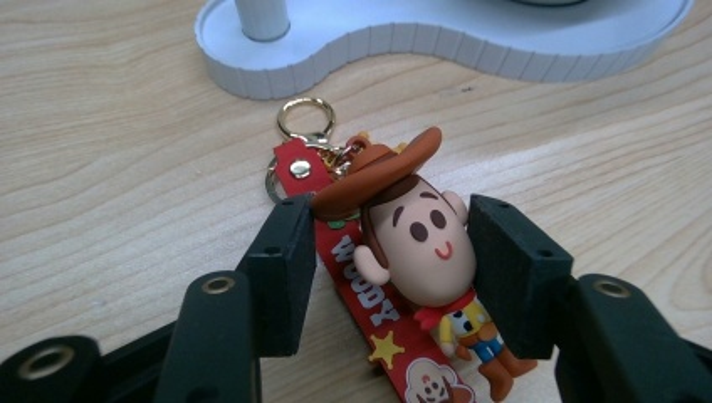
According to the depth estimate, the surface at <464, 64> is 16.7 cm from the camera.
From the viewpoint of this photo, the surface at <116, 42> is 16.6 cm away.
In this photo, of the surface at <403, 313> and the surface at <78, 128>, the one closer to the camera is the surface at <403, 313>.
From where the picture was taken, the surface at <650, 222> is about 13.6 cm away.
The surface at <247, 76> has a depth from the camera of 14.4 cm.
